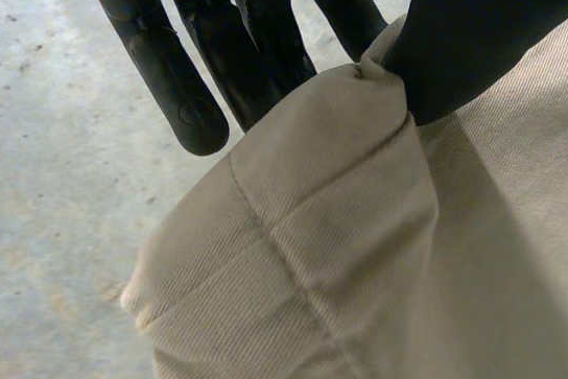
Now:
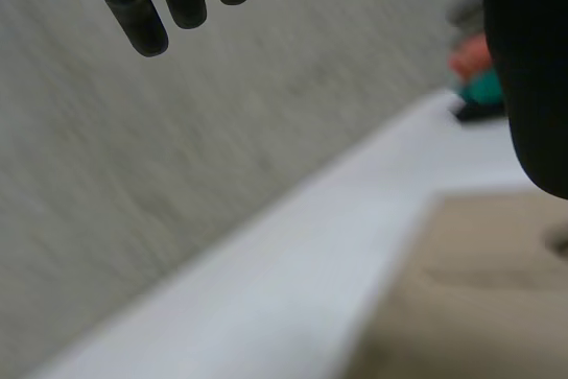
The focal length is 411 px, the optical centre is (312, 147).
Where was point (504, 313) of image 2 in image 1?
out of view
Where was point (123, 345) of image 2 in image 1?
out of view
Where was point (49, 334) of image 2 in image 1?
out of view
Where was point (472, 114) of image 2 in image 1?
out of view
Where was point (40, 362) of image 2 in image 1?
out of view
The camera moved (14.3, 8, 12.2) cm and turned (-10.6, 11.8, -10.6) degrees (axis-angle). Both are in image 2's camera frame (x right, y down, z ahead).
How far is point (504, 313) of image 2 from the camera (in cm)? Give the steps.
In image 1: out of view, so can't triangulate
Depth ~ 25.6 cm
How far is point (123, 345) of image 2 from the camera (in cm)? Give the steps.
In image 1: out of view, so can't triangulate
Depth ~ 48.0 cm
